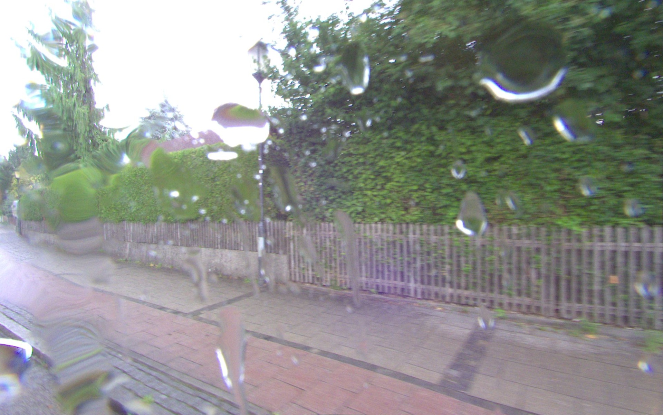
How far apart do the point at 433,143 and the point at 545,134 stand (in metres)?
1.28

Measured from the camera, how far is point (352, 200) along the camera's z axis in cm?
528

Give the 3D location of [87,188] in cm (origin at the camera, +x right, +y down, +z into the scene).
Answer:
(-802, -78, 1114)

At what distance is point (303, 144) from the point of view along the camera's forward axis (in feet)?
18.6

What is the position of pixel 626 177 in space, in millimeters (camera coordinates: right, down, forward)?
(3073, -365, 3533)

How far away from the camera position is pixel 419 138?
15.0ft

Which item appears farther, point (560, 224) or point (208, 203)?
point (208, 203)

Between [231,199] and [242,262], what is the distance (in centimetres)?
120

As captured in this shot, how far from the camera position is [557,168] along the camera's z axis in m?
3.89

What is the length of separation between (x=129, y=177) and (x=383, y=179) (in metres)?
7.71

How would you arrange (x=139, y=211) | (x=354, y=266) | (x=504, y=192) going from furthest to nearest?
(x=139, y=211) → (x=354, y=266) → (x=504, y=192)

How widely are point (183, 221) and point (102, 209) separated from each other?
4.45m

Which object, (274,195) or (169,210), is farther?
(169,210)

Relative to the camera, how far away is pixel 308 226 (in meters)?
5.87

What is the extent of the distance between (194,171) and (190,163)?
0.26 meters

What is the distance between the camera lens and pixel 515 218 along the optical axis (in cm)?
397

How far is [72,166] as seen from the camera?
16.7m

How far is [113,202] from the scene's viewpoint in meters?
9.94

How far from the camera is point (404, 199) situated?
4.83 metres

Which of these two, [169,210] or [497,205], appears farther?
[169,210]

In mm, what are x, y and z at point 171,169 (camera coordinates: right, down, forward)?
(-3780, -991, 8002)

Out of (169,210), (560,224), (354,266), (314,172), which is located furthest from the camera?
(169,210)

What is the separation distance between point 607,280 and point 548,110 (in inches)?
76.5
